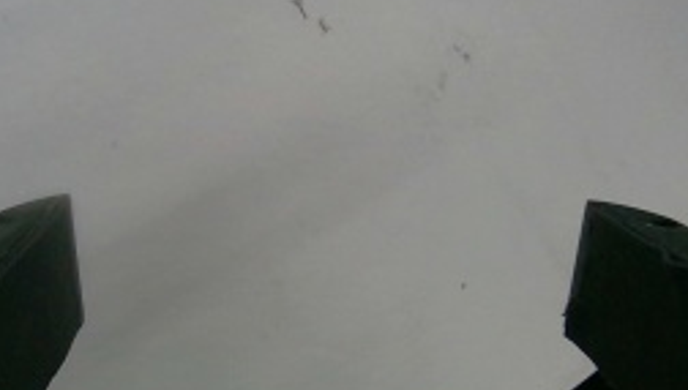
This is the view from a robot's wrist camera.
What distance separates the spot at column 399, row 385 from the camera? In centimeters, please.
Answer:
20.0 centimeters
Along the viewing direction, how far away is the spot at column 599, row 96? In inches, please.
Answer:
9.2 inches
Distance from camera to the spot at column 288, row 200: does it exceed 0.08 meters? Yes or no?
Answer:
yes
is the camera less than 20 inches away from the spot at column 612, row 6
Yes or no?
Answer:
yes
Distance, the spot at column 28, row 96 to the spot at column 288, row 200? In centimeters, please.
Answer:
8.4 centimeters
